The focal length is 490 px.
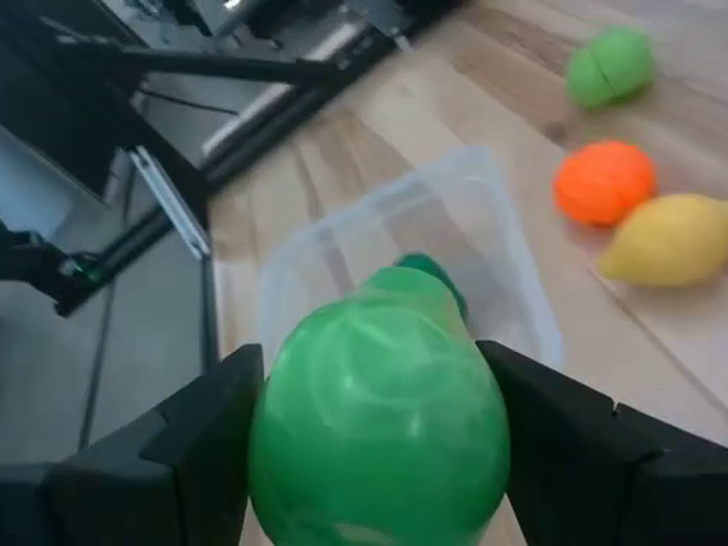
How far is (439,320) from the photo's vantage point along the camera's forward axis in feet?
0.29

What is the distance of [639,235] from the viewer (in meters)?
0.25

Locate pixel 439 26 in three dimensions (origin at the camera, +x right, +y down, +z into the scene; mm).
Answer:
(83, -276, 562)

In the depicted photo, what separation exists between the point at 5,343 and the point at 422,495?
3.95 meters

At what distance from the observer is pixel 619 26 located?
0.40 metres

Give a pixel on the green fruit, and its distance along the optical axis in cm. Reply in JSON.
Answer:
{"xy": [376, 420], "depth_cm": 7.2}

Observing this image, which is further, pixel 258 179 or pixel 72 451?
pixel 72 451

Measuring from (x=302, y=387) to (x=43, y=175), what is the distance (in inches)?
167.98

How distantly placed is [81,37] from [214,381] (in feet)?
1.82

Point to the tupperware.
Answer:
(335, 241)

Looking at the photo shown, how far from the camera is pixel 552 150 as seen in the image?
36.2 centimetres

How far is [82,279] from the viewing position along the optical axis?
65.8 centimetres

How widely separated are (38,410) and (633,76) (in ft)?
9.26

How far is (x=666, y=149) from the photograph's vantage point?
0.31 meters

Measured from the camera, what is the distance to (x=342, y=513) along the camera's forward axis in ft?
0.23

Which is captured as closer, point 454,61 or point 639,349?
point 639,349

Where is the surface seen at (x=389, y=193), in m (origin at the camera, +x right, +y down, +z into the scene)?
(0.015, -0.051, 0.321)

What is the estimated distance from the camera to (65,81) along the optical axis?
499mm

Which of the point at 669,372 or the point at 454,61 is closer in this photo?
the point at 669,372
